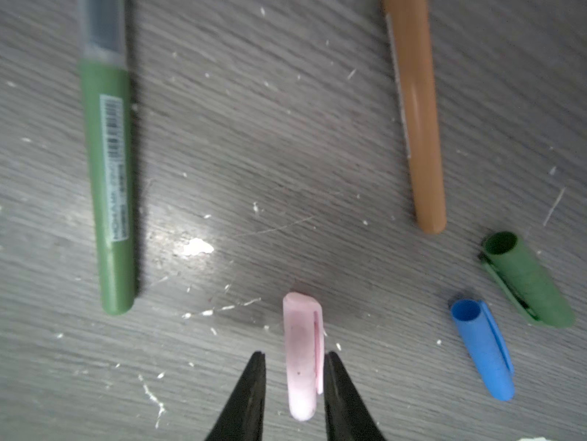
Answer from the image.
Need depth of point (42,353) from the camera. 4.1 in
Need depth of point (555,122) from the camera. 3.8 in
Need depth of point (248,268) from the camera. 4.0 in
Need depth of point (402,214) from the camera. 4.0 in
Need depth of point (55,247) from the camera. 3.7 in
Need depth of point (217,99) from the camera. 3.3 in
